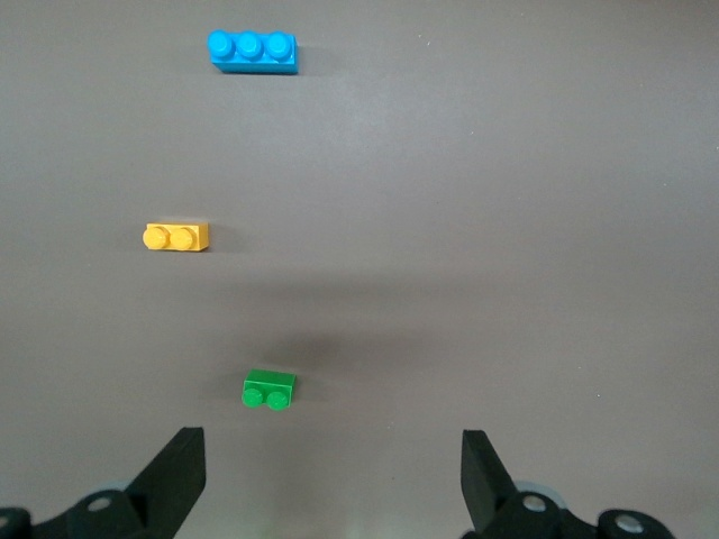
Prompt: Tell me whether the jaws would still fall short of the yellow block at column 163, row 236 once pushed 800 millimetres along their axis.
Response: no

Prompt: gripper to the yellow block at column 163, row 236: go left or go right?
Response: left

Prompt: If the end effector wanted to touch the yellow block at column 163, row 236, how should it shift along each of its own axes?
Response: 225 millimetres to the left / 76 millimetres up / 354 millimetres forward

